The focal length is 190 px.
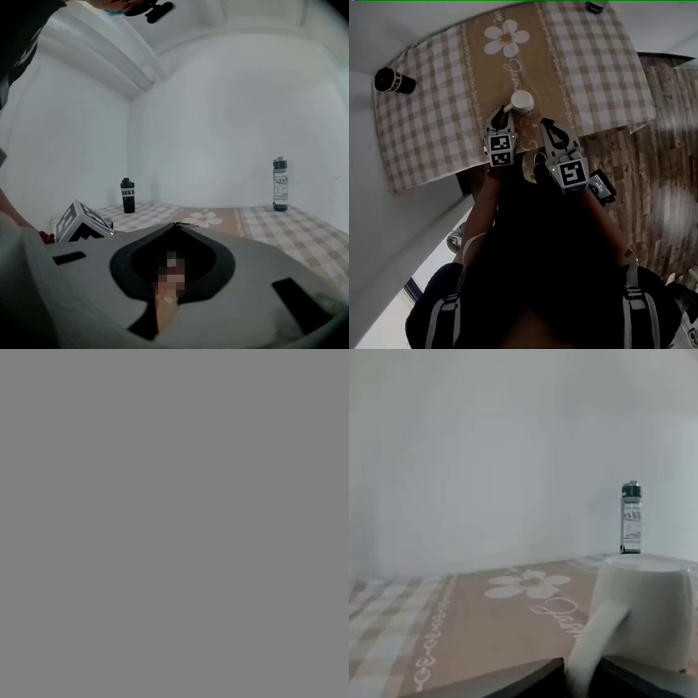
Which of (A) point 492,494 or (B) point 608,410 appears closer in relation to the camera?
(A) point 492,494

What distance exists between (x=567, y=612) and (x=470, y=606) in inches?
6.00

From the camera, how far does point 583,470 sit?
609 millimetres

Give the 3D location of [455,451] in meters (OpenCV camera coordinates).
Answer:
(-0.184, -0.191, 0.510)

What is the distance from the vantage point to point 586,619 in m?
0.20

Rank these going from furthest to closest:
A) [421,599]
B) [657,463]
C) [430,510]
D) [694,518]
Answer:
[694,518], [657,463], [430,510], [421,599]

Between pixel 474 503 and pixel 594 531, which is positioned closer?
pixel 474 503

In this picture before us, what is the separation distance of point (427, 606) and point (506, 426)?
49.2 centimetres

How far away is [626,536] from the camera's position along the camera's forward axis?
21.96 inches

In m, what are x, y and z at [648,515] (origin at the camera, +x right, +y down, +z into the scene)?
(0.534, -0.058, 0.697)

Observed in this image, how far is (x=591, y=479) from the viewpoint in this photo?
61.7 cm

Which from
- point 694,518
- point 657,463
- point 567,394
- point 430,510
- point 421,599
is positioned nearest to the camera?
point 421,599

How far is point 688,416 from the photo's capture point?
81.6 cm

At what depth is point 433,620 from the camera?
237 mm

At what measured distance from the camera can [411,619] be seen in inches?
9.55

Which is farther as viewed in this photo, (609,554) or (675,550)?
(675,550)

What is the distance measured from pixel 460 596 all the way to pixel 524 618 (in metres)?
0.15

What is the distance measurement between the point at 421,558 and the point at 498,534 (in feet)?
0.69

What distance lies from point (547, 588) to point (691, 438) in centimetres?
123.5

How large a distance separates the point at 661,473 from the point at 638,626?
0.92 m

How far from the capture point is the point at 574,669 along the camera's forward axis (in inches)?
2.99

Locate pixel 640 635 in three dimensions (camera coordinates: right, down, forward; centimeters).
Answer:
(6.0, 5.9, 7.4)

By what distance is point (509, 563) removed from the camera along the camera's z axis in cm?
54.2
